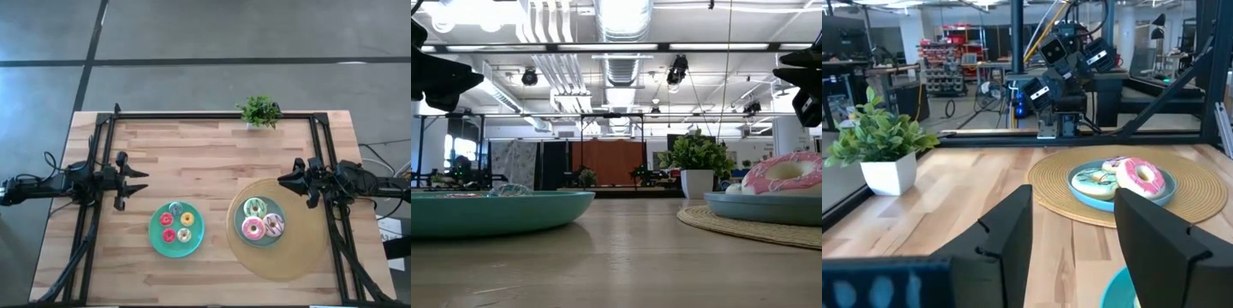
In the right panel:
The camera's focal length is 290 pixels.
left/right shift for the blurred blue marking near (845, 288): left 3.5 centimetres
